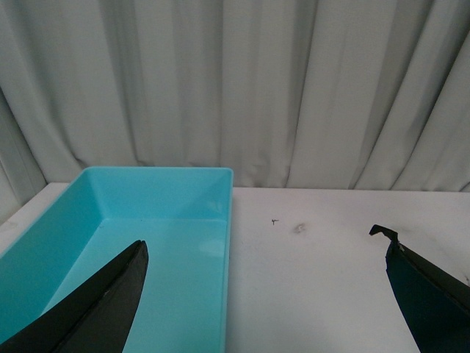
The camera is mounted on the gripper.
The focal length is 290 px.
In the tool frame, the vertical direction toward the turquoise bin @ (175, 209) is down.
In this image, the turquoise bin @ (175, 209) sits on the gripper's left.
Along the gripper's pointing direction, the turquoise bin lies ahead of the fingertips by 33.7 centimetres.
